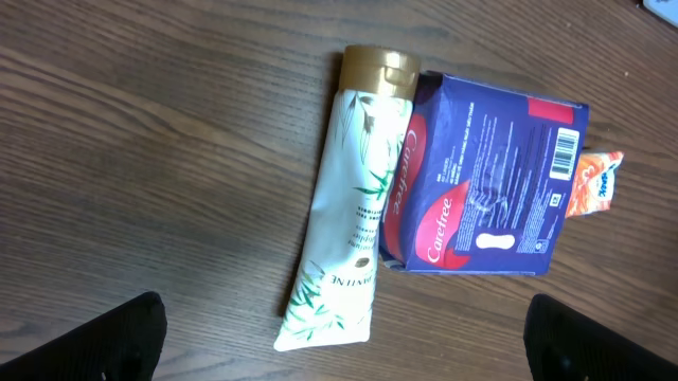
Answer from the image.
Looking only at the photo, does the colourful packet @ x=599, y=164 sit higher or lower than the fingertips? Higher.
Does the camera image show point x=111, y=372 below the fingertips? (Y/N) Y.
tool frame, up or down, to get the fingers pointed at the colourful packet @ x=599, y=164 down
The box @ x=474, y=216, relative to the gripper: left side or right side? right
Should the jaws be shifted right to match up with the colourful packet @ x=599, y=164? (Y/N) Y.
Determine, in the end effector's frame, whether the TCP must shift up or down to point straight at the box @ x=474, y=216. down
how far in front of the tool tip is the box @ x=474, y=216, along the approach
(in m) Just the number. 0.114
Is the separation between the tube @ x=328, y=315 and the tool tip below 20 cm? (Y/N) Y.
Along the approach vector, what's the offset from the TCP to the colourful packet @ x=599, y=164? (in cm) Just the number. 17.7
